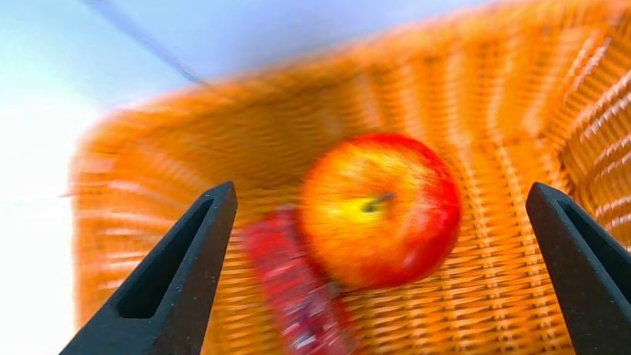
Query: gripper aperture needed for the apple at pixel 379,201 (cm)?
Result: 7.6cm
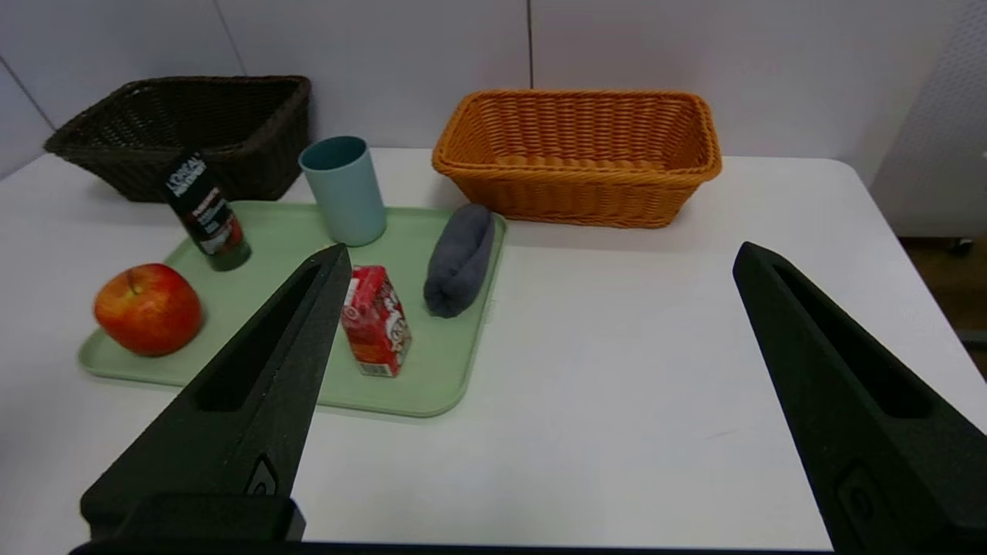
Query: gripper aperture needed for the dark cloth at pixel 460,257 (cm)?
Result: 5.1cm
